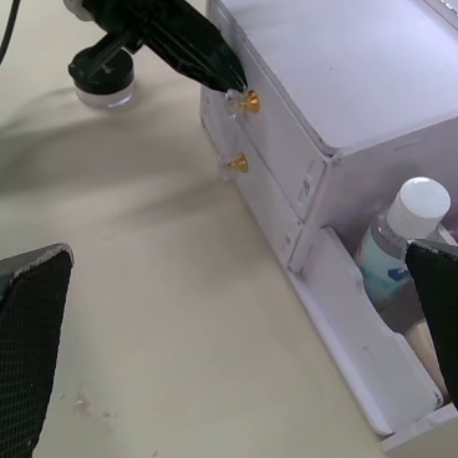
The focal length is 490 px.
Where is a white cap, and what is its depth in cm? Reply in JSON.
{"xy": [421, 205], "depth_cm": 22.2}
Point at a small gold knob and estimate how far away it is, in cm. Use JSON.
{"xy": [238, 164], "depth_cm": 33.5}
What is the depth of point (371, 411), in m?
0.27
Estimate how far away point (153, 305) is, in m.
0.31
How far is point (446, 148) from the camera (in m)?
0.26
